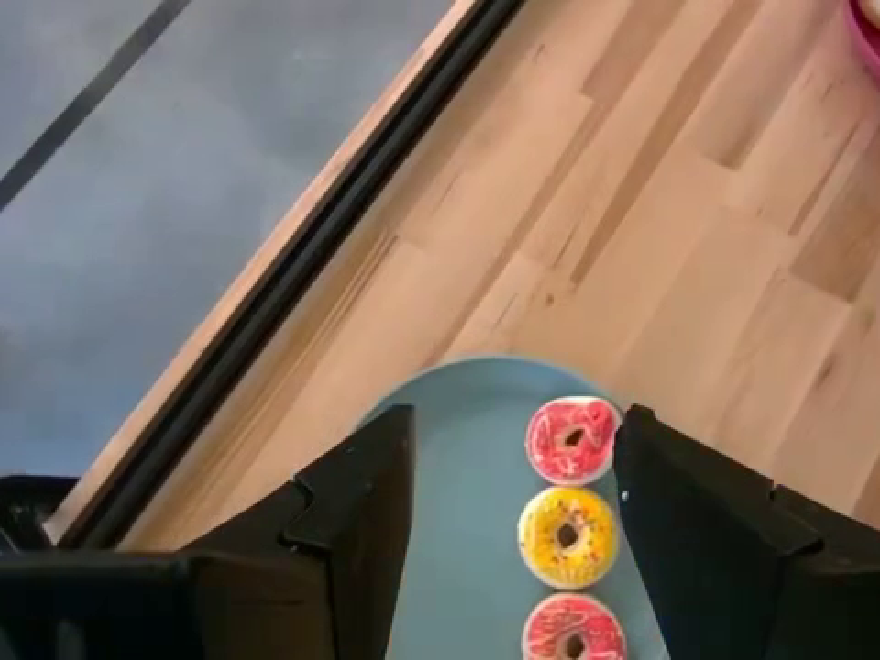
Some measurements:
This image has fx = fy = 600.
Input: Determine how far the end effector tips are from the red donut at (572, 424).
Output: Roughly 19.9 cm.
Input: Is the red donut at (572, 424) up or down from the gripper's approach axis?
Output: Down.
